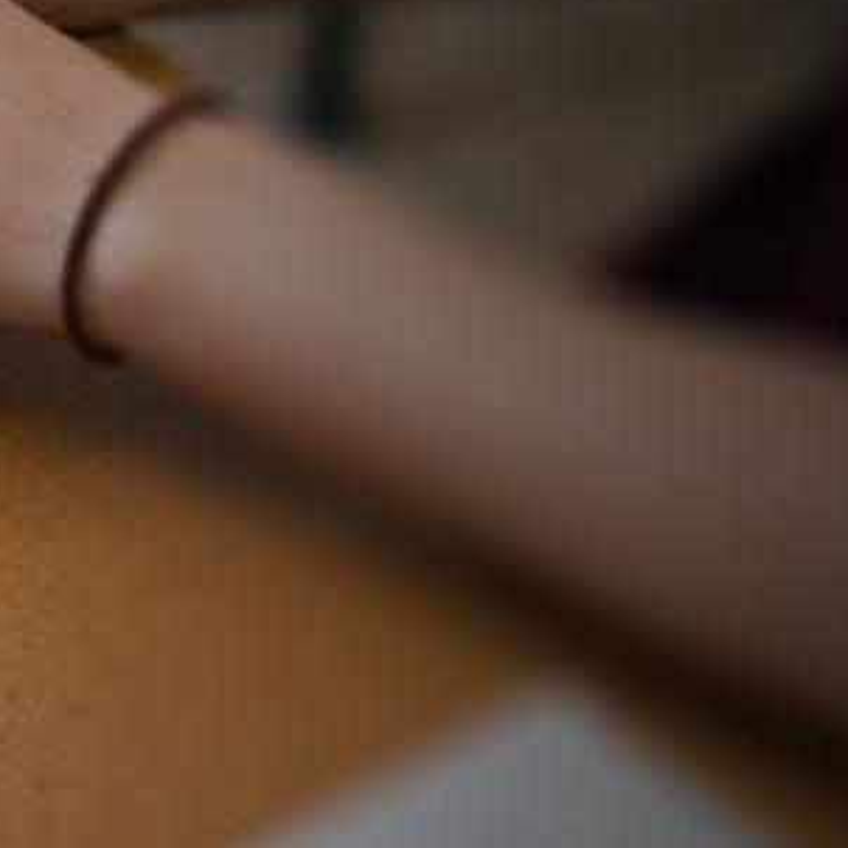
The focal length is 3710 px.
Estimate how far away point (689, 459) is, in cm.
70.9
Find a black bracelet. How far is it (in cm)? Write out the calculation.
Location: (102, 203)
Opposite edges: (68, 338), (164, 102)
Span in the image = sqrt((164 - 68)**2 + (338 - 102)**2) = 255 px
Actual span ~ 6.0 cm
Distance = focal length * actual span / span in the image = 3710 * 6.0 / 255 = 87.3 cm
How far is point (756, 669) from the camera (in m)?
0.705
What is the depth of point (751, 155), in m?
0.702
